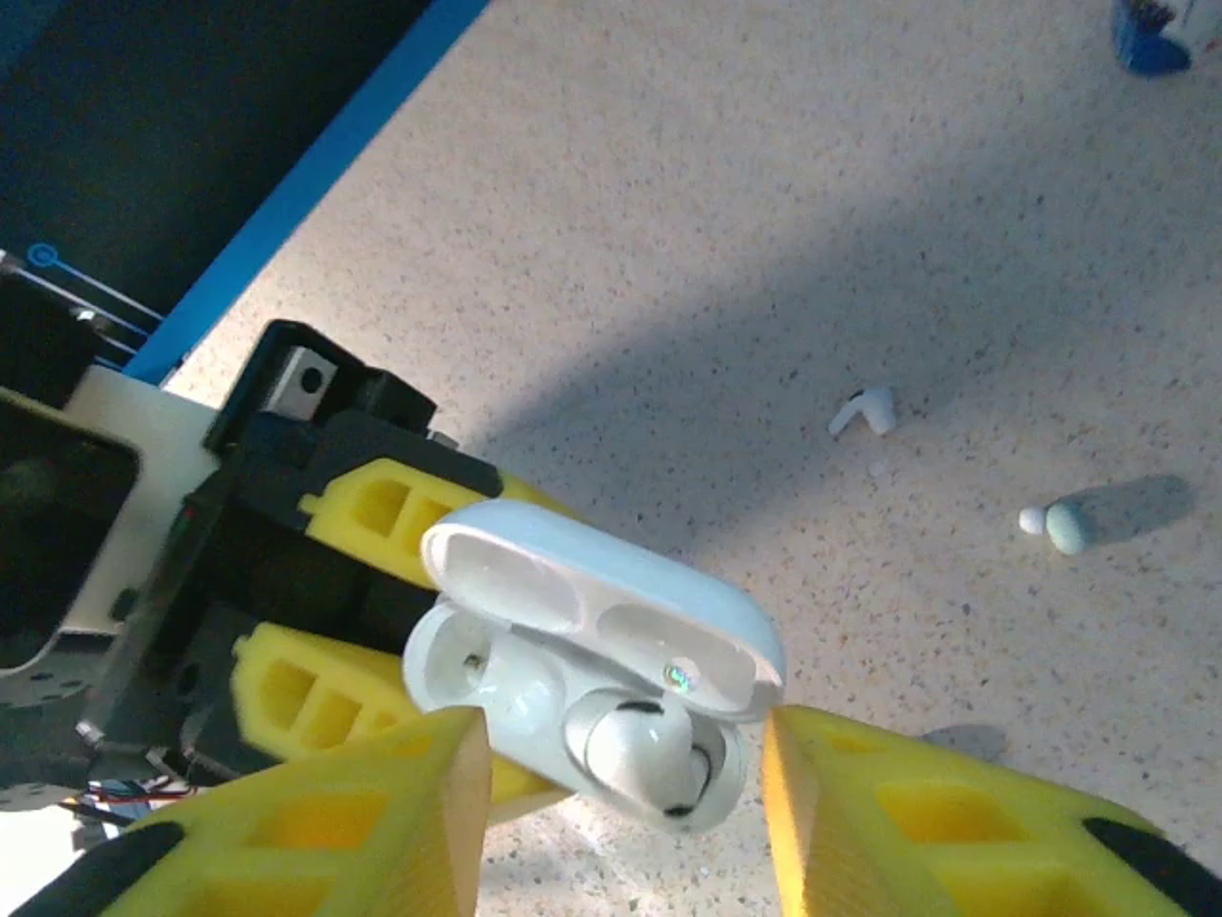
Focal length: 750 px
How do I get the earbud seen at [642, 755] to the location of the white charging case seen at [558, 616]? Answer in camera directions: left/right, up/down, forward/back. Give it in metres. Left by 0.013 m, then up by 0.020 m, then forward by 0.006 m.
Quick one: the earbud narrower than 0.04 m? Yep.
